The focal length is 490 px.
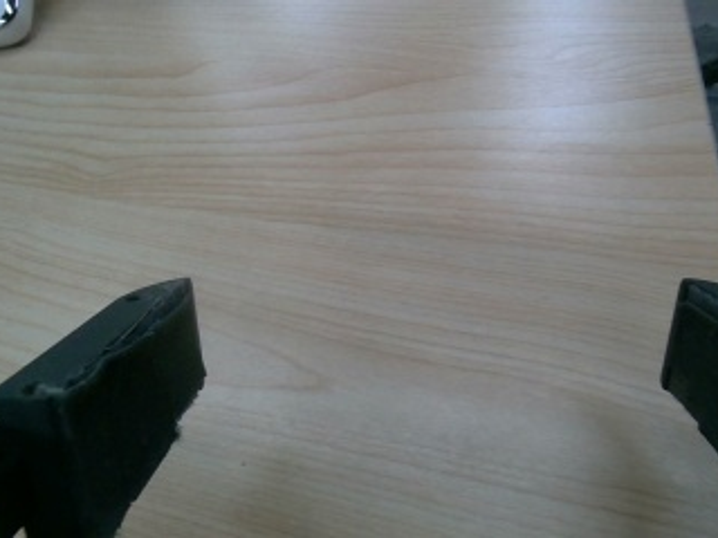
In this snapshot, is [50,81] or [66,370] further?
[50,81]

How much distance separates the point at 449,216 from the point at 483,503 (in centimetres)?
8.0

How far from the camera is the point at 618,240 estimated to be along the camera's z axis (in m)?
0.134

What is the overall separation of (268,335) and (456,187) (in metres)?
0.074

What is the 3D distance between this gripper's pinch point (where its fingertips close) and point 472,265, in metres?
0.029

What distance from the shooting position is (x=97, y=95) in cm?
21.4

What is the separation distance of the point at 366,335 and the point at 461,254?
0.036m

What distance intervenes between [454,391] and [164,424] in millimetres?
65

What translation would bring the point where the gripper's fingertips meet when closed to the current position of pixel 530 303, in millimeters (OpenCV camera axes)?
(29, 3, 14)

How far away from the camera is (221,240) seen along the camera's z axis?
0.505ft

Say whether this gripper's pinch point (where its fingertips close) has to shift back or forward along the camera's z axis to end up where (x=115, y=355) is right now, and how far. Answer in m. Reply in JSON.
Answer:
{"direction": "back", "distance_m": 0.044}

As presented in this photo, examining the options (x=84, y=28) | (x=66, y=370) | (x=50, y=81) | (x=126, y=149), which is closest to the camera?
(x=66, y=370)

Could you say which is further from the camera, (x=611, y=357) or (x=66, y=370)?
(x=611, y=357)

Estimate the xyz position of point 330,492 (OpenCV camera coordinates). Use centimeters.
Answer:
(-0.6, 4.8, 10.6)

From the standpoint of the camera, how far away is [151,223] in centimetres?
16.2

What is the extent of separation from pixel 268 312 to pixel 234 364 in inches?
0.65

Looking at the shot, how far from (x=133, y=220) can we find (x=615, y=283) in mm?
149

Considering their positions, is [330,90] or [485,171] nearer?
[485,171]

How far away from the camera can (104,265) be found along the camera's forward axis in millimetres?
154

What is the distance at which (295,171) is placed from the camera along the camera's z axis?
0.168 m

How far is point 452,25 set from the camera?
212 millimetres

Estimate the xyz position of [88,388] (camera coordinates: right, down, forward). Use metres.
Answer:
(-0.033, 0.015, 0.062)

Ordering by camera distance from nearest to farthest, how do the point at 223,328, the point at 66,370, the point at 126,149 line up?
the point at 66,370, the point at 223,328, the point at 126,149

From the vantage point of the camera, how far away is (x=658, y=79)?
0.567 ft

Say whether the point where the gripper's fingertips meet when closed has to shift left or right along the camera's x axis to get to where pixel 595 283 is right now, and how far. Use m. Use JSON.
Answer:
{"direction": "right", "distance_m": 0.047}

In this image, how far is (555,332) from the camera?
0.394 ft

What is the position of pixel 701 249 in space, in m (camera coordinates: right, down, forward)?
(0.095, -0.005, 0.128)
